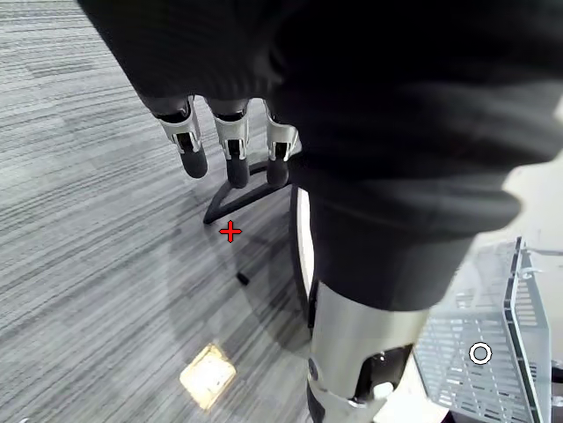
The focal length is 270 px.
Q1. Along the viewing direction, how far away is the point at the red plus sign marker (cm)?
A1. 77.9 cm

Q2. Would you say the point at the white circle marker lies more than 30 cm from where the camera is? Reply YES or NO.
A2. YES

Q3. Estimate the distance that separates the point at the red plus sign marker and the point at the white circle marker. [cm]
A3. 64.4 cm

